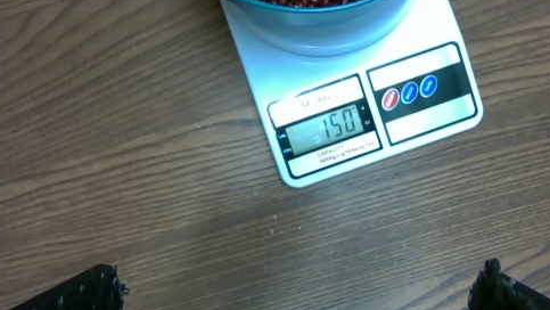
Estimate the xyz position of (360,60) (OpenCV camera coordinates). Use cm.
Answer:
(5.9, -6.5, 25.3)

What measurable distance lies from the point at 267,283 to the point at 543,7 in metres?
0.297

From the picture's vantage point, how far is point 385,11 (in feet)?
0.781

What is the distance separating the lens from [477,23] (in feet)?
0.889

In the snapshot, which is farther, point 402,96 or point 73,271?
point 73,271

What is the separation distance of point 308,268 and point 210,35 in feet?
0.620

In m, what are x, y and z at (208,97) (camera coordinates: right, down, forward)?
(-0.049, -0.043, 0.283)

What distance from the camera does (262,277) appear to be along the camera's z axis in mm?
272

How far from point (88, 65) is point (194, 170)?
0.115 meters

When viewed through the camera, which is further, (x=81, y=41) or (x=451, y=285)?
(x=81, y=41)

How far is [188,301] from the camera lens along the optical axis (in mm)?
275

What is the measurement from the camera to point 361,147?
0.256m

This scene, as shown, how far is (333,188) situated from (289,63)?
0.095 m

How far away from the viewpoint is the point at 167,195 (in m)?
0.281

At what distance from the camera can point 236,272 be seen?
274mm

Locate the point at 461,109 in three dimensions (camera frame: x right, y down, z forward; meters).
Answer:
(0.132, -0.032, 0.253)

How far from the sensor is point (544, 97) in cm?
26.4

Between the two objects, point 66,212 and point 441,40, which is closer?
point 441,40

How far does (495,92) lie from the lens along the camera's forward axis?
267 millimetres

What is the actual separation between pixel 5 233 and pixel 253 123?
20.2cm

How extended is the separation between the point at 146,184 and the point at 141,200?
0.040ft
